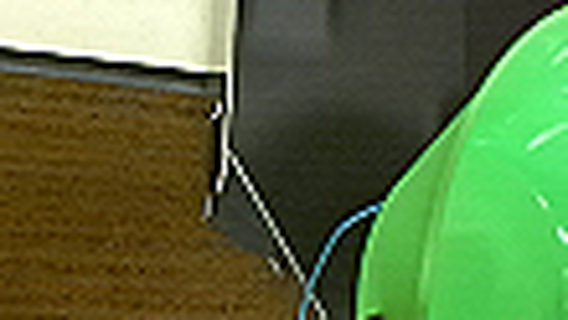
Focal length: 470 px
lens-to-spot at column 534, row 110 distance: 18.0 centimetres
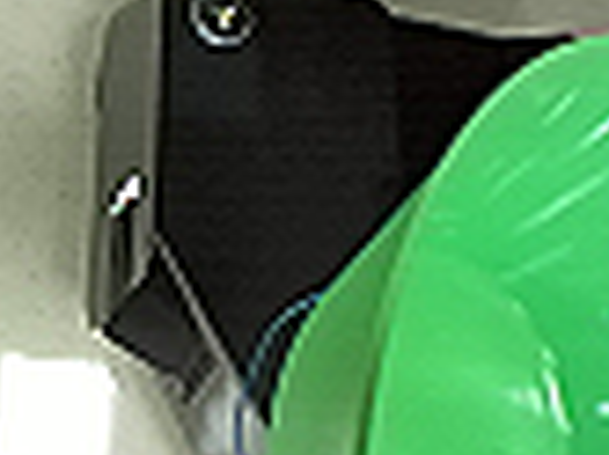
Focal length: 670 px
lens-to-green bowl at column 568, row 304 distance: 23.3 centimetres
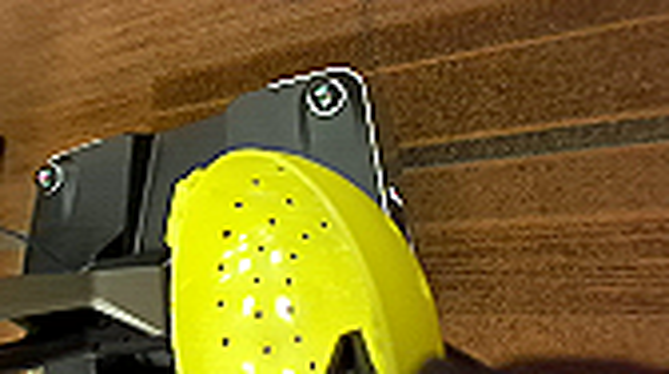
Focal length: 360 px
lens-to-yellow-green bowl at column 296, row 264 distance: 18.4 centimetres
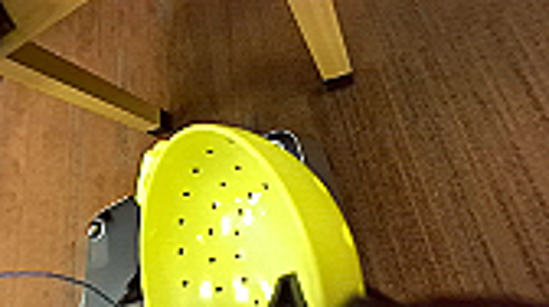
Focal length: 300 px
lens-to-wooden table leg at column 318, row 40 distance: 65.7 centimetres
